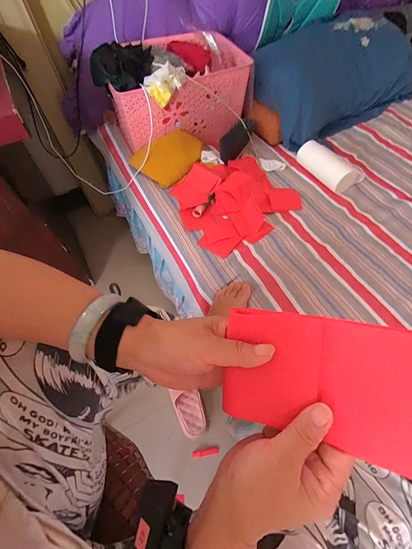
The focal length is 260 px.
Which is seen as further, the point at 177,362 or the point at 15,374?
the point at 15,374

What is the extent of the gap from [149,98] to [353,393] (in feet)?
2.572

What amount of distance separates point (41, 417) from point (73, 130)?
115.3 cm

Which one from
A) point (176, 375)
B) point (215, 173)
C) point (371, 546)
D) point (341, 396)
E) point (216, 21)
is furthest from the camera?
point (216, 21)

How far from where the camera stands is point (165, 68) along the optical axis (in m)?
0.641

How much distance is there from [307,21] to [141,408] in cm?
148.3

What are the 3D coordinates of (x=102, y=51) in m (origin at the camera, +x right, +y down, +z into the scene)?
(-0.299, -0.647, 0.758)

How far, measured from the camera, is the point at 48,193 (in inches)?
58.42

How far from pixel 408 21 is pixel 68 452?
1.695m

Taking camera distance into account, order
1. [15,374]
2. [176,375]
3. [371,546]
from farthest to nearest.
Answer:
1. [371,546]
2. [15,374]
3. [176,375]

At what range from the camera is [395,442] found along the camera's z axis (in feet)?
0.596

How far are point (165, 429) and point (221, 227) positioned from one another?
700mm

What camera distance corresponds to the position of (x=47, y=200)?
1451 mm

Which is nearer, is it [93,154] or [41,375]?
[41,375]

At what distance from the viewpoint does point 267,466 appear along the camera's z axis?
18.8 centimetres

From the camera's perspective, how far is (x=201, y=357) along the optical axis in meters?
0.214

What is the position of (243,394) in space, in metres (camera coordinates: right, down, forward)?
(0.033, 0.105, 0.229)

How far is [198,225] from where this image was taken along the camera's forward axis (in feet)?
2.291

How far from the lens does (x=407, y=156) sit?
832 mm

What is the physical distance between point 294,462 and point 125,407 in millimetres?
865

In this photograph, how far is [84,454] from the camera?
33.8 cm

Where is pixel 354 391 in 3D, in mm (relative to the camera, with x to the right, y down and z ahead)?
(113, 89, 199)

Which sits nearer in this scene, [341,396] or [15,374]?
[341,396]
